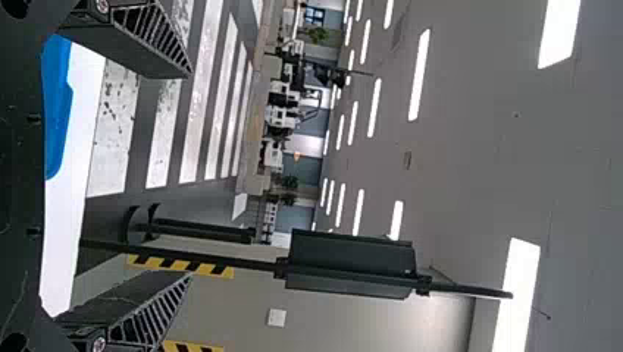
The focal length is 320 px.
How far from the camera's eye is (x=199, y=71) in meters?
3.298

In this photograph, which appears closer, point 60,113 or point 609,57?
point 60,113

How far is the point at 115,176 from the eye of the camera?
2.007m

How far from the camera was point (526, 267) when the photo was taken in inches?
79.32

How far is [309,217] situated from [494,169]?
416.53 inches

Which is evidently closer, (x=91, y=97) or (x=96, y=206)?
(x=91, y=97)

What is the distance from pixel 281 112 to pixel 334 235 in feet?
26.836

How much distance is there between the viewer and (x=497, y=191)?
7.914 feet

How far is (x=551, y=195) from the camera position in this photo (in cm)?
191.4

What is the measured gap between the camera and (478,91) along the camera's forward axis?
2.881 m

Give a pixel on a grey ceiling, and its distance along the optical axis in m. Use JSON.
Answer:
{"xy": [470, 147], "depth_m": 2.858}

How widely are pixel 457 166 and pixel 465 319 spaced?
4.441 ft

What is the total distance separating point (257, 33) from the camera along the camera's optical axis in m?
6.410

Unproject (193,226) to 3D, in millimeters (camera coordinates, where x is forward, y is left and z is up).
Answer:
(2666, 1000, -441)

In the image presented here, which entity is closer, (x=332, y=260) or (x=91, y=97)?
(x=91, y=97)

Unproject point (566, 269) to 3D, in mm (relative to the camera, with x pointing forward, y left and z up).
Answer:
(1740, -1404, -526)

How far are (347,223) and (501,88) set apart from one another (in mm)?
5378

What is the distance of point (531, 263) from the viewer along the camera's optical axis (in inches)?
78.23
